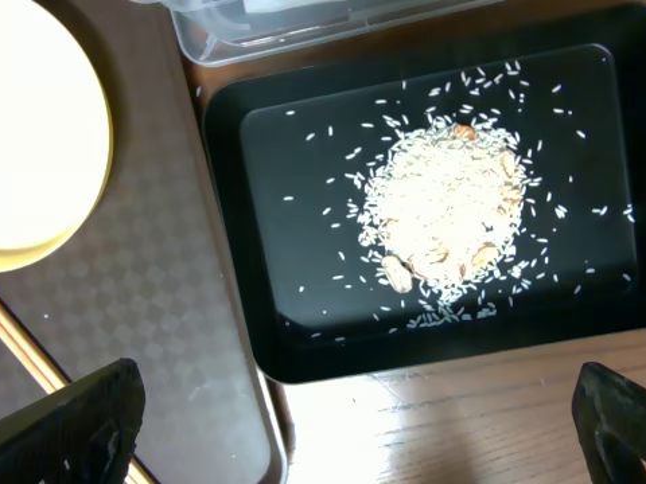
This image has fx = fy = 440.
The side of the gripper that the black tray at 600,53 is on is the right.
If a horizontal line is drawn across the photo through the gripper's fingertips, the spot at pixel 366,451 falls below it.
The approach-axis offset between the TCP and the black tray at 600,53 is 23.1 centimeters.
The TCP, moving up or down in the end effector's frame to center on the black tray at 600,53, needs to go 6.5 centimeters up.
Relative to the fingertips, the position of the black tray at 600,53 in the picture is higher.
